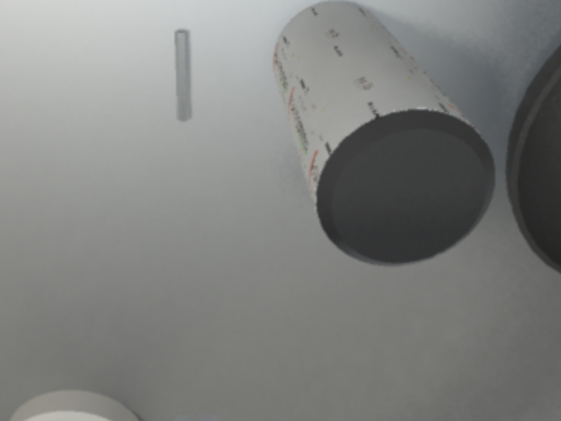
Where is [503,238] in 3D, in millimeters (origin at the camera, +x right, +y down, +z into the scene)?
(120, 15, 380)

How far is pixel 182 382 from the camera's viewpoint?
411 mm

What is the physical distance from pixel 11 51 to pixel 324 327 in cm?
23.0

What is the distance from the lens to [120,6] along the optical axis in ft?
0.958

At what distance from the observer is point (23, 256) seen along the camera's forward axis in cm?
35.2

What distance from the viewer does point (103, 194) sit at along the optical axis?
339 millimetres

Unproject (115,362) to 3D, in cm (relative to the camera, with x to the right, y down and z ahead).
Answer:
(-9.9, 9.1, 39.7)

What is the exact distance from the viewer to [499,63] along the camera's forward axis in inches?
12.89

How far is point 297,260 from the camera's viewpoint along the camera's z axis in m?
0.373

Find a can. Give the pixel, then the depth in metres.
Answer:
(378, 139), 0.190 metres

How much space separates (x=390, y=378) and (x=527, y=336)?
0.276 feet

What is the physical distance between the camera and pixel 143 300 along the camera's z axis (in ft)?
1.233

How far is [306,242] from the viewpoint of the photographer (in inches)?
14.47
